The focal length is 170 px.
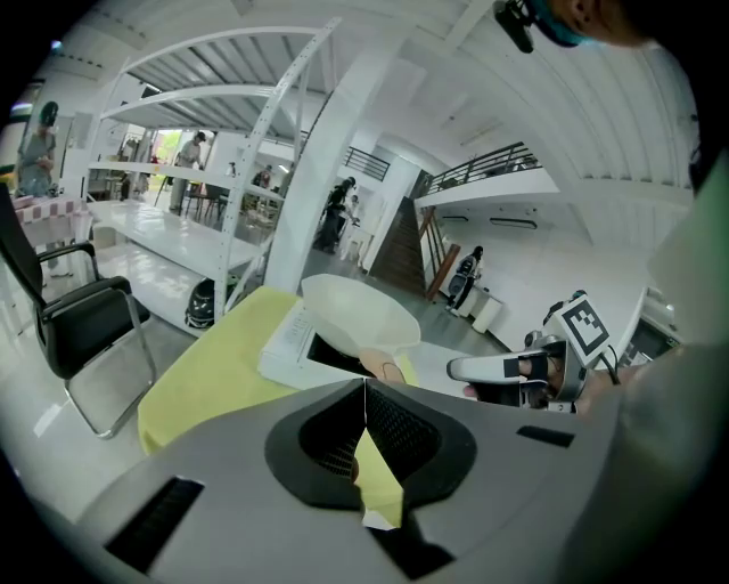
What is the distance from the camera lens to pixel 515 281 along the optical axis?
262.7 cm

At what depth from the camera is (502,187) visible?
6.835 ft

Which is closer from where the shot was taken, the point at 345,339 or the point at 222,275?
the point at 345,339

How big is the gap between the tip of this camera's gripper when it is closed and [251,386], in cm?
33.1

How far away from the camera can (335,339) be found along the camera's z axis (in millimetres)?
310

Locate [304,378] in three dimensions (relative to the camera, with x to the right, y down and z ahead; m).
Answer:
(-0.120, 0.173, 0.324)

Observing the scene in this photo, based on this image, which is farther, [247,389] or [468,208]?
[468,208]

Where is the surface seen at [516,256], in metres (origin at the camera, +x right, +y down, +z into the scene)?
(2.980, -0.742, 2.667)

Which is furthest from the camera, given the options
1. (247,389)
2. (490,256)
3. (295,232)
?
(490,256)

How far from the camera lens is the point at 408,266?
360.0cm

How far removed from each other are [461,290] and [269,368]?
140.10 inches

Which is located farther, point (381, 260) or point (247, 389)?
point (381, 260)

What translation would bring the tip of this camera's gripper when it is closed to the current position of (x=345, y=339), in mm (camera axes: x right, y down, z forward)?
(-38, 25, 182)

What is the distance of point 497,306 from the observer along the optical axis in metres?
2.71

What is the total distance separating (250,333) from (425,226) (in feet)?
15.54

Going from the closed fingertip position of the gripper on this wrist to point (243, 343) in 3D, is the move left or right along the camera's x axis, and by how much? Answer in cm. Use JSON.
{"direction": "left", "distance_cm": 30.7}

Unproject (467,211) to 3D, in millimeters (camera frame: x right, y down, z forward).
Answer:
(2708, -2147, 3836)

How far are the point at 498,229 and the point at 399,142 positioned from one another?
172.47 inches

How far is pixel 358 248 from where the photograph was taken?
3.38 metres

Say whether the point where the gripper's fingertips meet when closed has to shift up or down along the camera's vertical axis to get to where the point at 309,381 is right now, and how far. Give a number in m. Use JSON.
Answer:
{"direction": "down", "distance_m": 0.129}

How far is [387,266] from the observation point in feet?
11.03

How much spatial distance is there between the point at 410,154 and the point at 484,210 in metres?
3.35

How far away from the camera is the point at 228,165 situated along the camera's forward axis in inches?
149.45

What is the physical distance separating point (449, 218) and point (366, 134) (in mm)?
3977

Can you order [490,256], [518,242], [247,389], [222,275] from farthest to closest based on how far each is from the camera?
[490,256] → [518,242] → [222,275] → [247,389]

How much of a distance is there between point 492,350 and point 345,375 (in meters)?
3.04

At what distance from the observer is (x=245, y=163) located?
506 millimetres
